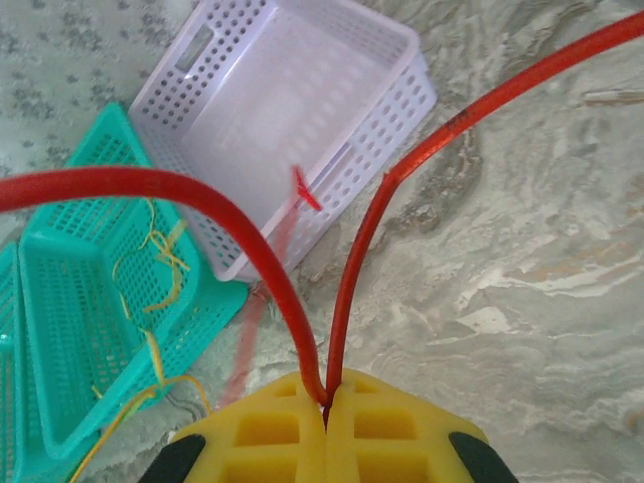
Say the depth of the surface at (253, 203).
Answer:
around 457 mm
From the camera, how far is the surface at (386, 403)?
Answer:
around 74 mm
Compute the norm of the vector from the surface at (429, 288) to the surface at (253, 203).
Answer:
around 231 mm
